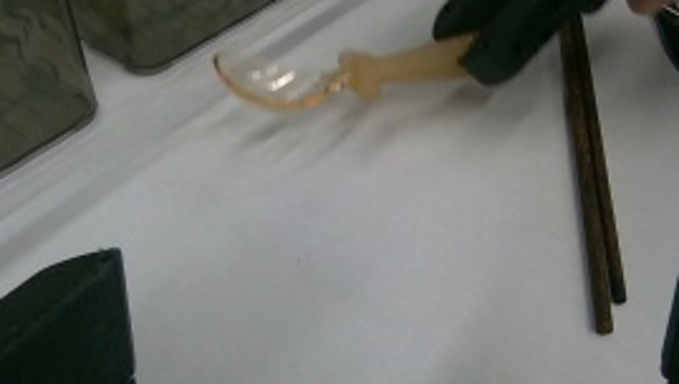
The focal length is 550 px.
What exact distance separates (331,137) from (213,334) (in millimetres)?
93

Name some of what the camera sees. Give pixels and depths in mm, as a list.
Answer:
- spoon (344,72): 214 mm
- white bench (344,347): 155 mm

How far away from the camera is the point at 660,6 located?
20.4 centimetres

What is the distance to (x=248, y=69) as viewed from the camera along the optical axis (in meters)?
0.238

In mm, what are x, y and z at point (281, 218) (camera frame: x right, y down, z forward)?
(-20, 9, 185)

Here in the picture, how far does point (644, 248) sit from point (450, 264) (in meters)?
0.074

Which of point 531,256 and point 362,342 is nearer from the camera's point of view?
point 362,342

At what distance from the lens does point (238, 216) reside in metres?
0.184

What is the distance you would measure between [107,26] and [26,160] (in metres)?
0.062

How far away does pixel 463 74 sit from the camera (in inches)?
8.59

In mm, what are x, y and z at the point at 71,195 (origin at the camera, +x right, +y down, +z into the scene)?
(-88, 1, 182)

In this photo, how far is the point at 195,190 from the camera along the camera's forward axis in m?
0.190

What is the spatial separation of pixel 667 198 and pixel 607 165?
0.026 metres

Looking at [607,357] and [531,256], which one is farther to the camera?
[531,256]

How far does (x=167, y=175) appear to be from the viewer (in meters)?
0.193

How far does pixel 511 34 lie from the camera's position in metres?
0.198

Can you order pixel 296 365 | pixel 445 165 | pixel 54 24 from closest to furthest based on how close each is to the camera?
pixel 296 365
pixel 54 24
pixel 445 165

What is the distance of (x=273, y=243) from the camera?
0.583ft
